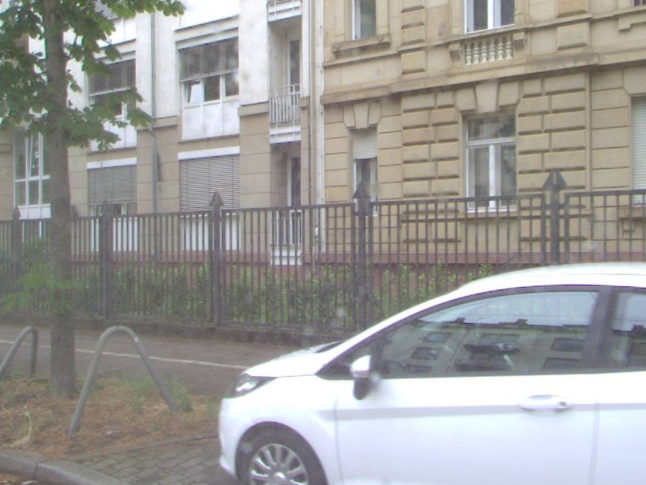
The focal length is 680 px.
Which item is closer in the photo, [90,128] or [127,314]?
[90,128]

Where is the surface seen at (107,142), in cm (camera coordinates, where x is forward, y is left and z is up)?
(649, 206, 92)

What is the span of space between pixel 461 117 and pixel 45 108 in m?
10.1

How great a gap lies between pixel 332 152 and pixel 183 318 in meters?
6.74

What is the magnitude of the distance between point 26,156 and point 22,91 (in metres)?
20.2

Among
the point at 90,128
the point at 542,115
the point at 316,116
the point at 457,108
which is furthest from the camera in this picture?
the point at 316,116

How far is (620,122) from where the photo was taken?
1294cm

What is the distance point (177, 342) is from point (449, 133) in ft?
24.4

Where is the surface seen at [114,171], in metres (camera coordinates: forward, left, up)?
(20.25, 6.24, 2.04)

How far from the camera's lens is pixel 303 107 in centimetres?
1658

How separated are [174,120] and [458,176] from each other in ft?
27.7

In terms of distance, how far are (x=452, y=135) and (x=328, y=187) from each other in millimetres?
3355

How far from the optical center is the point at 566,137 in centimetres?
1328

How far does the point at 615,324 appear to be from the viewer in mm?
3122

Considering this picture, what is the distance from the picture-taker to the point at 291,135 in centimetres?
1693

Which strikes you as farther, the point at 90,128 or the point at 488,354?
the point at 90,128

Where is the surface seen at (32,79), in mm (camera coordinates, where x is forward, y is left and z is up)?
(6181, 2651, 1429)

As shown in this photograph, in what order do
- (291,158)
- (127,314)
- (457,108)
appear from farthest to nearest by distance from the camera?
(291,158)
(457,108)
(127,314)

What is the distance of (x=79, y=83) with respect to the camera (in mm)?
6425

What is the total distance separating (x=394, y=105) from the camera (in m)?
15.4

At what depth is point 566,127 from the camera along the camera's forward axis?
13.3 metres

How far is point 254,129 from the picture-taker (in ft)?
57.2

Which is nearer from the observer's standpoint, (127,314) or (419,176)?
(127,314)
